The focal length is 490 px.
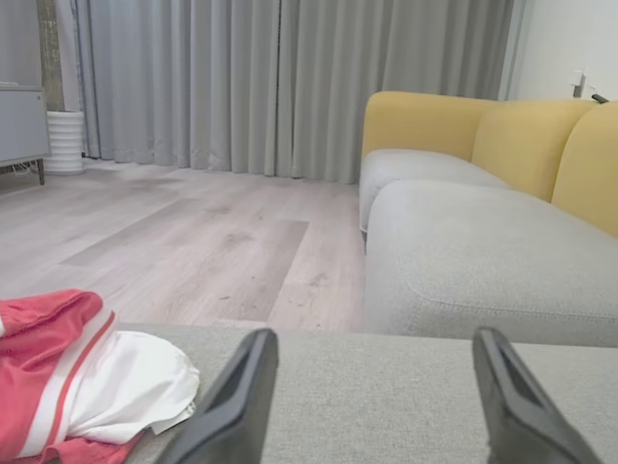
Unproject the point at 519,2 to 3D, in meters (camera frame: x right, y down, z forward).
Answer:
(1.377, -1.501, 3.257)

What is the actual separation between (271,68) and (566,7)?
77.51 inches

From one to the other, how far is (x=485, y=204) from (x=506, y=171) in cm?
100.2

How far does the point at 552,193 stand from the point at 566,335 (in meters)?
1.20

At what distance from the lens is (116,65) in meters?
3.78

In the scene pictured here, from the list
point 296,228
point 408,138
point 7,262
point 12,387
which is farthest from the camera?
point 408,138

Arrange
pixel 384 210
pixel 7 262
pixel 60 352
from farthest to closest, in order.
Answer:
pixel 7 262 > pixel 384 210 > pixel 60 352

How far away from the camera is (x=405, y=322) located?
67.1cm

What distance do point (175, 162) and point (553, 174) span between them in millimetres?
2899

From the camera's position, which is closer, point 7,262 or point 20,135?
point 7,262

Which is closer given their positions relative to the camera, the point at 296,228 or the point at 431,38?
the point at 296,228

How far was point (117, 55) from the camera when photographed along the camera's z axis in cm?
376.3

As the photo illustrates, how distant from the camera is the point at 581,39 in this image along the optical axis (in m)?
2.22

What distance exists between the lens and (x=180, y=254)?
187.1cm

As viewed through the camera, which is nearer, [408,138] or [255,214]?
[255,214]

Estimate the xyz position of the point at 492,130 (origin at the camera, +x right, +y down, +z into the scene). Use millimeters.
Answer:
(906, -502, 2413)

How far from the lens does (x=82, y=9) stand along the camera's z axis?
370.8 centimetres

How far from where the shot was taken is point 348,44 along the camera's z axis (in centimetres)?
360.5

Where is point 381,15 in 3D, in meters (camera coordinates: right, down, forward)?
(0.507, -1.477, 3.547)

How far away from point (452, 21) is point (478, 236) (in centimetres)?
308.3

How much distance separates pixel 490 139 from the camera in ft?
7.94

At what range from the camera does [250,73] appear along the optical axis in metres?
3.71

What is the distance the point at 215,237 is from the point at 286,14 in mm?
2123
